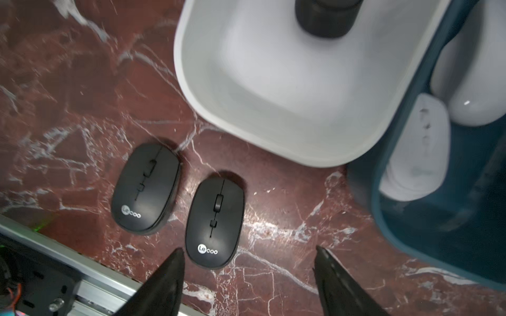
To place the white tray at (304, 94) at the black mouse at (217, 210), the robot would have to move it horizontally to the left in the image.
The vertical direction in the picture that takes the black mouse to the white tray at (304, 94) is up.
